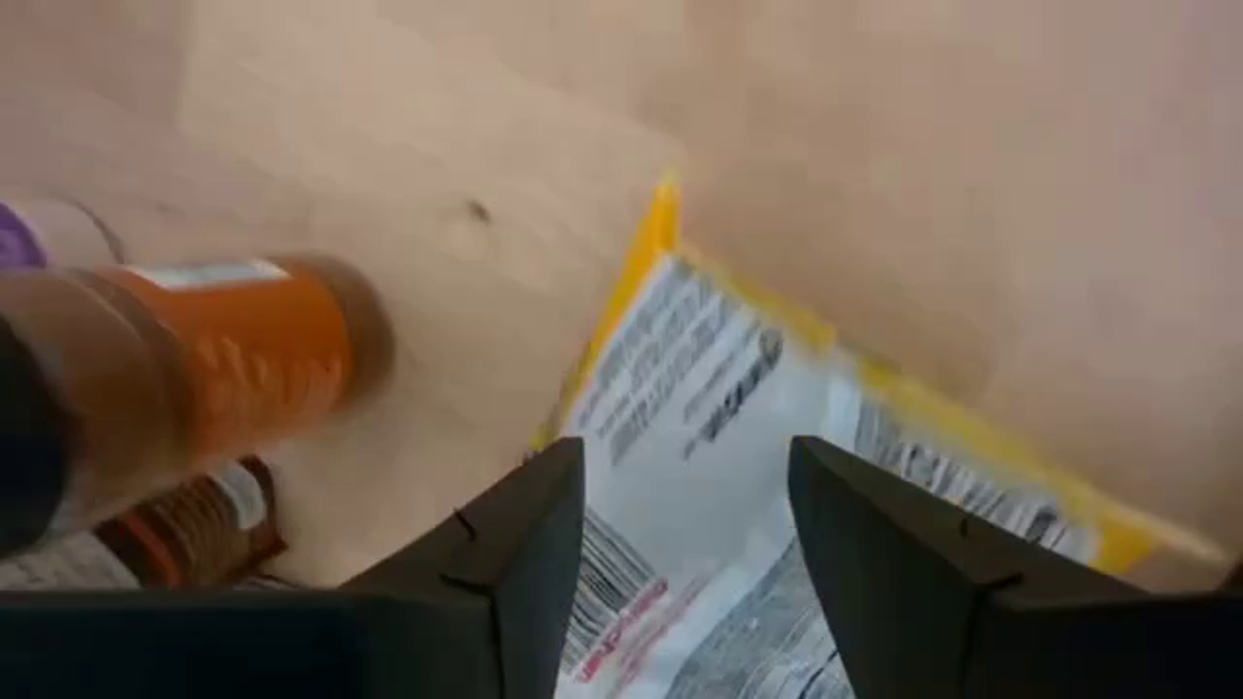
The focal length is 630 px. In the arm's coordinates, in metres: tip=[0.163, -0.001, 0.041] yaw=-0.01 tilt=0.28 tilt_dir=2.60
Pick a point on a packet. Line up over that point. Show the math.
Packet: pixel (748, 476)
Where the gripper would land: (693, 438)
Offset right in the picture ≈ 0.010 m
Offset up in the picture ≈ -0.007 m
Picture right, in the arm's axes = (cos(yaw), sin(yaw)) = (cos(-0.01), sin(-0.01)) = (1.000, -0.010)
Picture up, in the arm's axes = (-sin(yaw), cos(yaw)) = (0.010, 1.000)
Move = offset right · picture right + offset up · picture up = 0.010 · (1.000, -0.010) + (-0.007) · (0.010, 1.000) = (0.010, -0.007) m
New position = tip + move = (0.163, -0.001) + (0.010, -0.007) = (0.173, -0.008) m
Distance to move = √(0.010² + (-0.007)²) = 0.012 m
Lined up already (within 0.02 m)? 0.012 < 0.02, so yes
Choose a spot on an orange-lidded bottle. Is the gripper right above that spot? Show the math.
Orange-lidded bottle: pixel (214, 360)
Where the gripper would land: (693, 438)
Offset right in the picture ≈ -0.091 m
Offset up in the picture ≈ 0.014 m
Picture right, in the arm's axes = (cos(yaw), sin(yaw)) = (cos(-0.01), sin(-0.01)) = (1.000, -0.010)
Picture up, in the arm's axes = (-sin(yaw), cos(yaw)) = (0.010, 1.000)
Move = offset right · picture right + offset up · picture up = -0.091 · (1.000, -0.010) + 0.014 · (0.010, 1.000) = (-0.091, 0.015) m
New position = tip + move = (0.163, -0.001) + (-0.091, 0.015) = (0.072, 0.014) m
Distance to move = √((-0.091)² + 0.015²) = 0.092 m
Lined up (within 0.02 m)? 0.092 ≥ 0.02, so no
